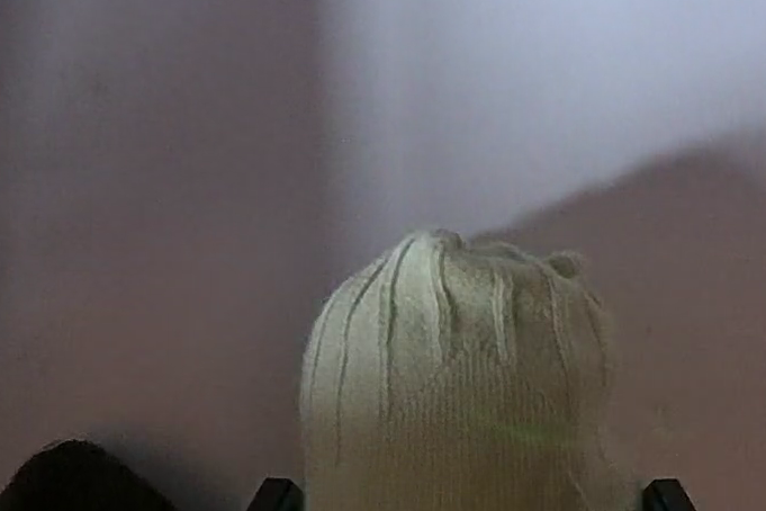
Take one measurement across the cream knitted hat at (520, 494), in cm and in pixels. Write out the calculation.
Physical size ~ 5.0 cm
Edge pixels: (302, 489), (639, 497)
Size in pixels = sqrt((639 - 302)**2 + (497 - 489)**2) = 337 px
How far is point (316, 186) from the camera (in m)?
0.142
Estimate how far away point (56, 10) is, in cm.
13.3
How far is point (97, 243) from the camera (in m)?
0.137
